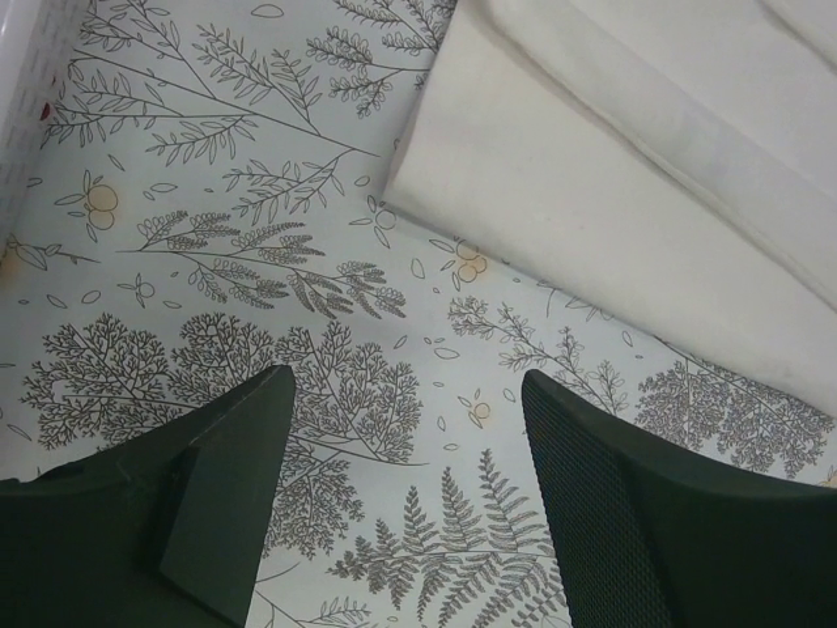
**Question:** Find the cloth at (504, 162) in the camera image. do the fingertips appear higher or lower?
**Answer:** lower

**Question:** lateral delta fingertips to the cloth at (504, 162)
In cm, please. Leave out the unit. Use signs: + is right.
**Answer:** 4.1

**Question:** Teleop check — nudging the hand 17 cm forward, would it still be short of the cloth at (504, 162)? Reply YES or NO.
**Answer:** NO

